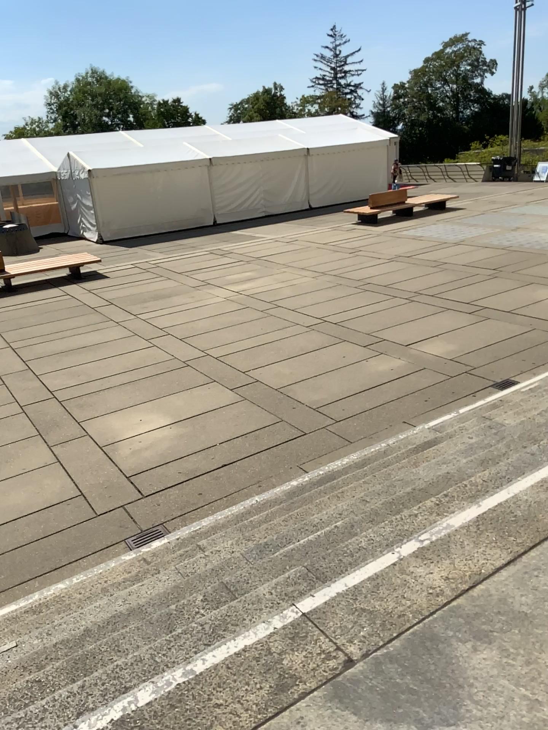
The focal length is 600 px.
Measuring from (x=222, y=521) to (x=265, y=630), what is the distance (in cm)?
223

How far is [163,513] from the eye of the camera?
4883 mm

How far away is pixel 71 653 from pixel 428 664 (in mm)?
1443

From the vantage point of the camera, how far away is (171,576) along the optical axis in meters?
3.12

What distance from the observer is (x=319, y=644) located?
1.95 meters

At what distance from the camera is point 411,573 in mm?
2238

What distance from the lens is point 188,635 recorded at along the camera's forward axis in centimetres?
225

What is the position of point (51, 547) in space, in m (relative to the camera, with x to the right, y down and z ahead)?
(-1.64, 1.41, 4.47)

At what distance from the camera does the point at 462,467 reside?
3451mm

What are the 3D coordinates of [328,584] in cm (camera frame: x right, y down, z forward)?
(21, 86, 227)

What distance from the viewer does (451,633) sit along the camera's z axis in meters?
1.94

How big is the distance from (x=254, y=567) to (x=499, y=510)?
43.8 inches

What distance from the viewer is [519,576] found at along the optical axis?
84.8 inches

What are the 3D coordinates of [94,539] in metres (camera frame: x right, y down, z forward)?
(-1.35, 1.38, 4.58)

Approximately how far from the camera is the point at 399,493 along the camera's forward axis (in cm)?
337
